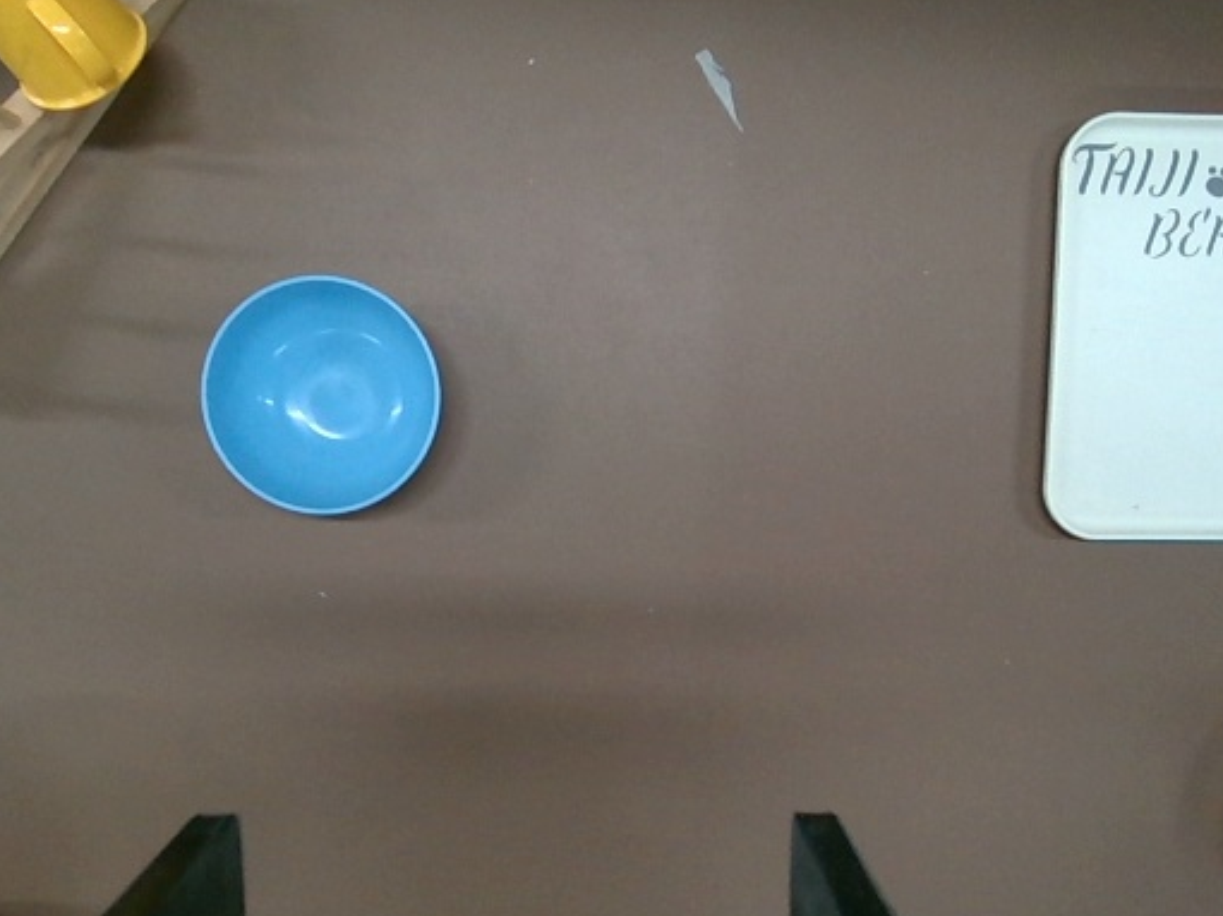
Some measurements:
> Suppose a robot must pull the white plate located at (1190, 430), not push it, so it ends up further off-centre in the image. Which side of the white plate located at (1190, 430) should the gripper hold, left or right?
Right
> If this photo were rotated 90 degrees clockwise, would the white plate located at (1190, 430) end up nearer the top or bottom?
Bottom
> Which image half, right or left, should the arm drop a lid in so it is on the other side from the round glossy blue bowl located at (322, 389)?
Right
